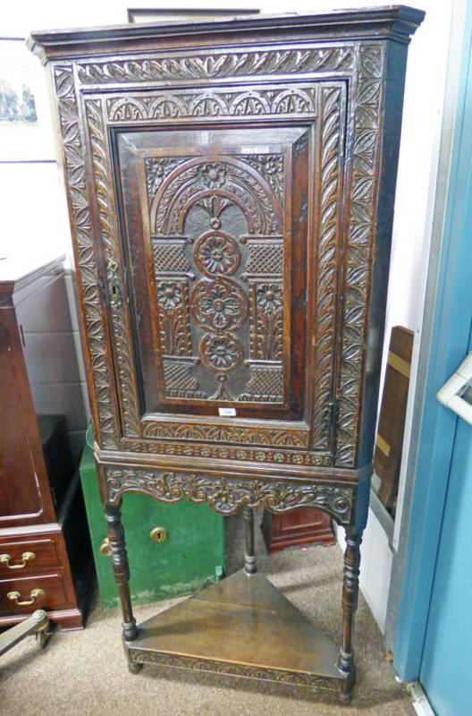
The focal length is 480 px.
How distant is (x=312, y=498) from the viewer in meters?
1.22

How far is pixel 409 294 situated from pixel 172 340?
727 millimetres

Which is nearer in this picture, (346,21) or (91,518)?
(346,21)

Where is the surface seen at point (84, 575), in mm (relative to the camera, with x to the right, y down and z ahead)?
(-584, 838, 1850)

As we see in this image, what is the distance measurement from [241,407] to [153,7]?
1.47 meters

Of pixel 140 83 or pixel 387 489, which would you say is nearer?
pixel 140 83

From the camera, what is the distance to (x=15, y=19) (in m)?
1.67

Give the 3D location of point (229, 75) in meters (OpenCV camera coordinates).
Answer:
(-0.01, -0.56, 0.95)

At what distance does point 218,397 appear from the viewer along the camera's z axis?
1.19m

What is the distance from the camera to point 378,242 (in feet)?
3.30

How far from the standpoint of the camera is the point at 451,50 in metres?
1.04

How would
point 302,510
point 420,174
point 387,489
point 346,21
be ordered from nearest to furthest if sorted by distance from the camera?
point 346,21 → point 420,174 → point 387,489 → point 302,510

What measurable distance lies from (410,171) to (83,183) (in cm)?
91

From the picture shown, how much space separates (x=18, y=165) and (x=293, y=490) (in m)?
1.55

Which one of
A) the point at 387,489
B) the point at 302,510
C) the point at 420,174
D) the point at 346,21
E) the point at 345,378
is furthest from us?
the point at 302,510

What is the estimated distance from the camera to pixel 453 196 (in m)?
1.08

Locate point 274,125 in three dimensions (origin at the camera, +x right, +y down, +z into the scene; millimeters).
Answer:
(79, -470, 973)

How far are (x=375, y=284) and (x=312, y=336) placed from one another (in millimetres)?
178

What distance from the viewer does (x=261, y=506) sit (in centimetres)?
125

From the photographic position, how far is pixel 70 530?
5.61 feet

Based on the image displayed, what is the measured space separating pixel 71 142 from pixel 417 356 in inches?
38.7

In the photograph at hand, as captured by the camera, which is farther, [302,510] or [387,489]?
[302,510]

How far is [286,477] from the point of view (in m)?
1.20
